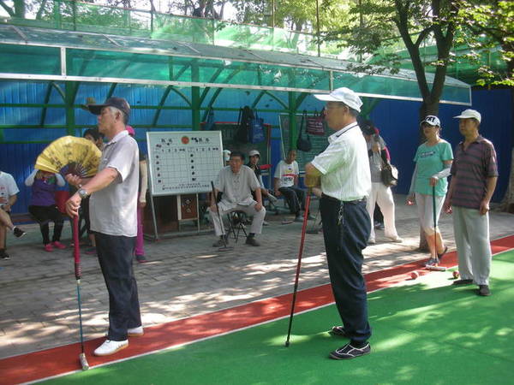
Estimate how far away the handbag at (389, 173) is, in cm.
685.0
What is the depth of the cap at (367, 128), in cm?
685.0
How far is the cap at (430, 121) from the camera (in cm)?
569.8
